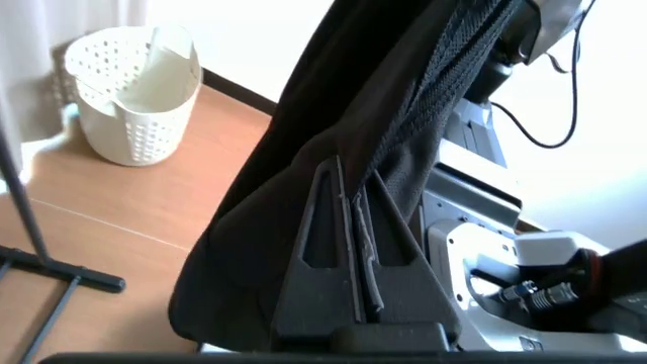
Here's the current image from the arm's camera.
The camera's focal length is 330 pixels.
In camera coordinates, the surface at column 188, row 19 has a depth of 4.2ft.
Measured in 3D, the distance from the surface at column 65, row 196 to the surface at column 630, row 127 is 7.4ft.
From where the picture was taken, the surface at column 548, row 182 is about 5.8ft away.
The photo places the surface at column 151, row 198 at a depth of 3.7ft.
